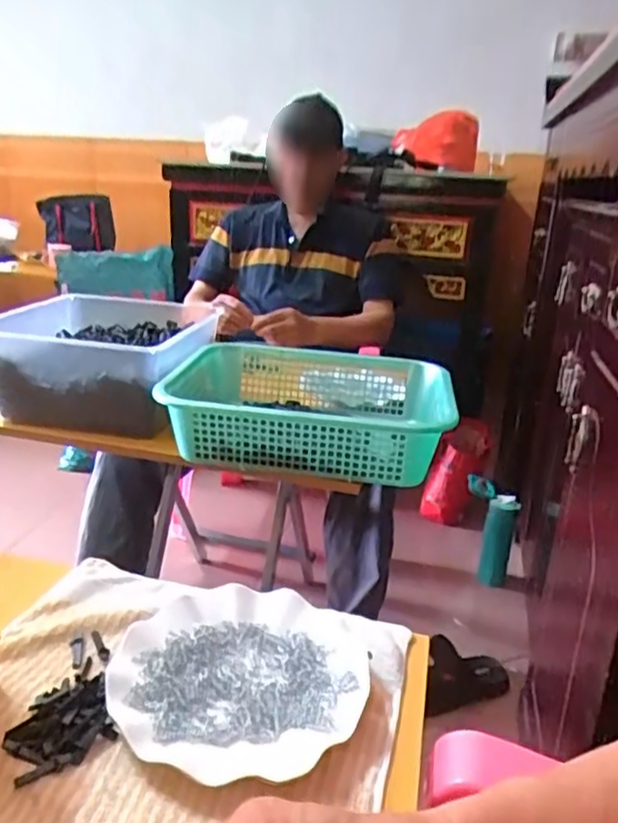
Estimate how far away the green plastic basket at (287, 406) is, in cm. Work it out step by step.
Opposite edges: (152, 388), (457, 425)
Physical span ≈ 44.4 cm
Span in the image = √((457 - 152)² + (425 - 388)²) = 307 px
Focal length ≈ 640 px
Distance from the camera = focal length × physical span / span in the image = 640 × 44.4 / 307 = 92.6 cm
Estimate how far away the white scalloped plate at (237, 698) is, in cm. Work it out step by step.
Opposite edges: (105, 685), (371, 685)
Physical span ≈ 19.9 cm
Span in the image = 371 - 105 = 266 px
Distance from the camera = focal length × physical span / span in the image = 640 × 19.9 / 266 = 47.9 cm
